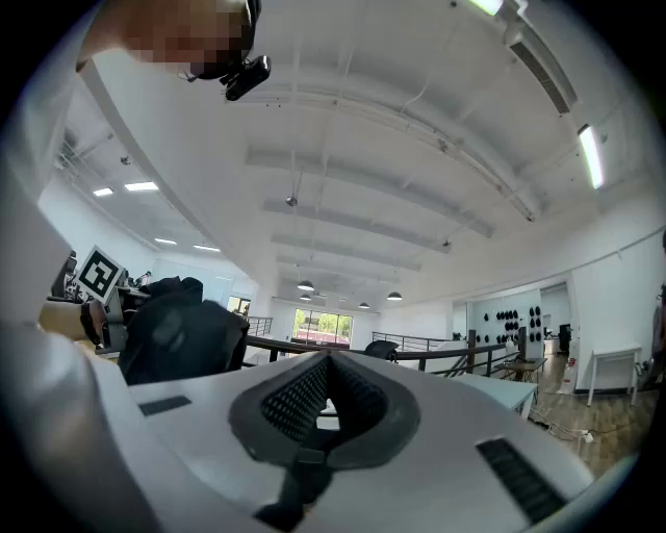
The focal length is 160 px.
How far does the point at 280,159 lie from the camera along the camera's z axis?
88.60 inches

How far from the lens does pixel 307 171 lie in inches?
92.20

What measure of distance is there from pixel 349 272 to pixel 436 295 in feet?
10.59

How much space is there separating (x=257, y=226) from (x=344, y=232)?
7.921ft

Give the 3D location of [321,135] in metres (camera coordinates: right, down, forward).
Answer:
(-0.177, -1.929, 1.835)

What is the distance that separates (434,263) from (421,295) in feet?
3.98

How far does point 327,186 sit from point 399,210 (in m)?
1.63

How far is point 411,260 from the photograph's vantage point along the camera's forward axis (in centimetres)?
527.9

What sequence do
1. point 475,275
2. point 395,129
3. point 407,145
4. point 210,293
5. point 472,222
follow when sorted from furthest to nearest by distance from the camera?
point 210,293, point 475,275, point 472,222, point 407,145, point 395,129

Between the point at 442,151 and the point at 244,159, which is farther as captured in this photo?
the point at 244,159

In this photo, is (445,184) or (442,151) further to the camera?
(445,184)

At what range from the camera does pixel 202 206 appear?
5.890 ft

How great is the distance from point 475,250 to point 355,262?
384.2cm

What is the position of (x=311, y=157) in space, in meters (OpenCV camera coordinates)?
(-0.354, -1.848, 2.228)

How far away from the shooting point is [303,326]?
680.8 cm

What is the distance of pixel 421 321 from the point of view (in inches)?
201.24

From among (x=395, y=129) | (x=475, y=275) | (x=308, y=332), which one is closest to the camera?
(x=395, y=129)

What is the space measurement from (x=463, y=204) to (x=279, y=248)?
5402mm

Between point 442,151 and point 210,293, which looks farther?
point 210,293

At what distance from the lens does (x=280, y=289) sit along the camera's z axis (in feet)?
23.13

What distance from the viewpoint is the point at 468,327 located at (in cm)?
421.6

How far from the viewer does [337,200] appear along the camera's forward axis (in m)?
3.18

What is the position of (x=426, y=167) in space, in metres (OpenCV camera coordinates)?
(1.477, -1.656, 2.023)
